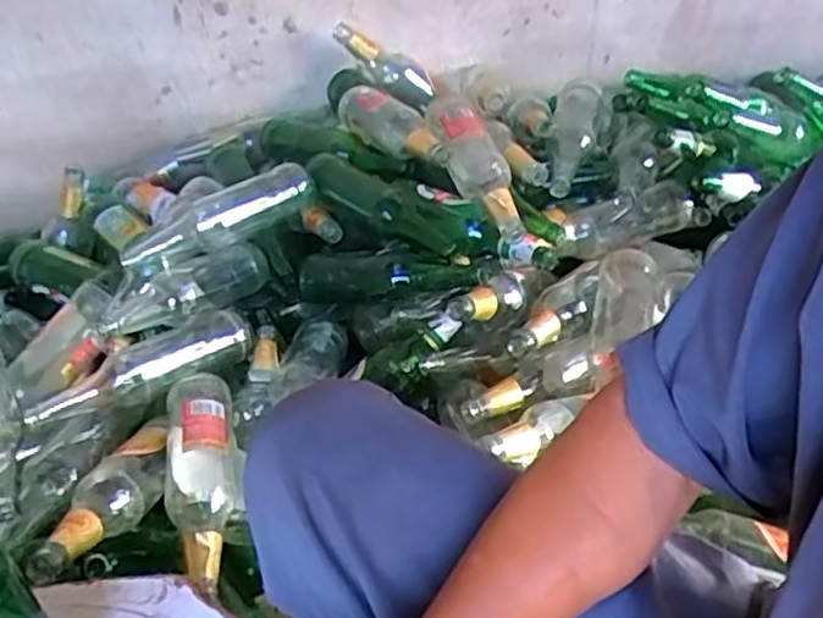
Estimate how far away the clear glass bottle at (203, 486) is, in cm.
78.6
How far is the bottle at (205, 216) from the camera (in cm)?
98.1
